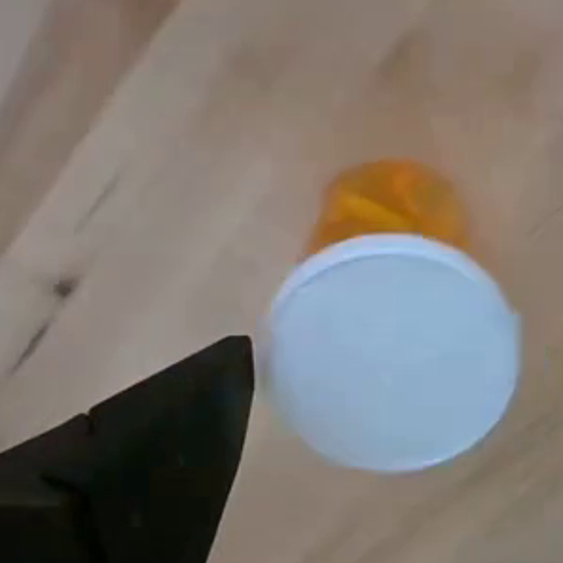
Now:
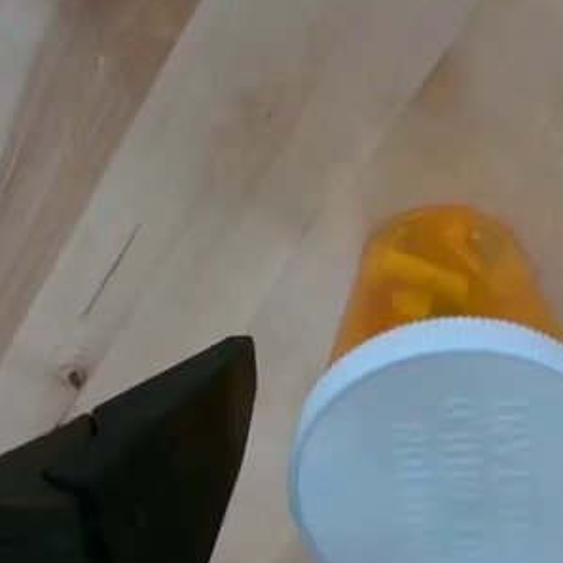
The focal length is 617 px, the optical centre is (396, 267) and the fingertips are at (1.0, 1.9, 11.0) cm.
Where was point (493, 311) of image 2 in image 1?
[427, 233]
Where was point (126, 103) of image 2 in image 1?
[130, 46]
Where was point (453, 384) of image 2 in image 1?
[392, 280]
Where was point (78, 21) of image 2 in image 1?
out of view
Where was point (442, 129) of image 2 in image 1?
[400, 96]
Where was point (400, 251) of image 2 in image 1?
[358, 195]
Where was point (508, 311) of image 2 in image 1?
[438, 235]
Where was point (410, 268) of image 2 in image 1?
[364, 208]
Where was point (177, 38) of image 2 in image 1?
out of view
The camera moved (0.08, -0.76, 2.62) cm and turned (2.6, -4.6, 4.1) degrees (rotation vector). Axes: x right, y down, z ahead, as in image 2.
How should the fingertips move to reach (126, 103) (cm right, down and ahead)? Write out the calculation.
In image 1: (130, 46)
Lens distortion: small
Without the rotation = (130, 46) rotated by (-2.6, 4.6, -4.1) degrees = (177, 100)
Parallax in x = 177 - 126 = 51 px
Pixels from centre = 177 - 396 = -219 px
Depth = (focal length * move right - pixels from centre * move ahead) / parallax = (617 * 0.08 - (-219) * 2.62) / 51 = (49.36 - (-573.78)) / 51 = 623.14 / 51 = 12.2 cm
Right of the camera = (x - centre x) * depth / focal length = (126 - 396) * 12.2 / 617 = -5.3 cm
Down from the camera = (y - centre y) * depth / focal length = (103 - 267) * 12.2 / 617 = -3.2 cm
From the fingertips = (right, down, depth) - fingertips = (-5.3, -3.2, 12.2) - (1.0, 1.9, 11.0) = (-6.3, -5.1, 1.2) cm
Would the fingertips close on that exact spot? no
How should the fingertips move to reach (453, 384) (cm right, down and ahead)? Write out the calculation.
In image 1: (392, 280)
Lens distortion: small
Without the rotation = (392, 280) rotated by (-2.6, 4.6, -4.1) degrees = (444, 307)
Parallax in y = 307 - 384 = -77 px
Pixels from centre = 307 - 267 = 40 px
Depth = (focal length * move down - pixels from centre * move ahead) / parallax = (617 * (-0.76) - 40 * 2.62) / (-77) = (-468.92 - 104.8) / (-77) = -573.72 / (-77) = 7.5 cm
Right of the camera = (x - centre x) * depth / focal length = (453 - 396) * 7.5 / 617 = 0.7 cm
Down from the camera = (y - centre y) * depth / focal length = (384 - 267) * 7.5 / 617 = 1.4 cm
From the fingertips = (right, down, depth) - fingertips = (0.7, 1.4, 7.5) - (1.0, 1.9, 11.0) = (-0.3, -0.5, -3.5) cm
Would the fingertips close on that exact spot? maybe
